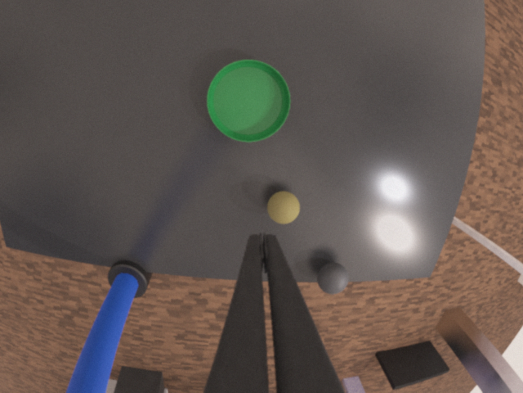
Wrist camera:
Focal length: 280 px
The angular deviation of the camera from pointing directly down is 21 degrees.
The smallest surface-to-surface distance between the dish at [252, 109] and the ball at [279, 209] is 0.096 m.
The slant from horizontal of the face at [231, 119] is 0 degrees.
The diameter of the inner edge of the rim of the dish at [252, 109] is 0.129 m.
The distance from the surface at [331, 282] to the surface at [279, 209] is 0.194 m.
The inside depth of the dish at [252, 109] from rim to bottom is 0.021 m.
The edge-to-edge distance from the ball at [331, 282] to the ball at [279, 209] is 0.137 m.
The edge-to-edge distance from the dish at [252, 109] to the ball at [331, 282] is 0.285 m.
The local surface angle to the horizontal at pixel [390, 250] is 0 degrees.
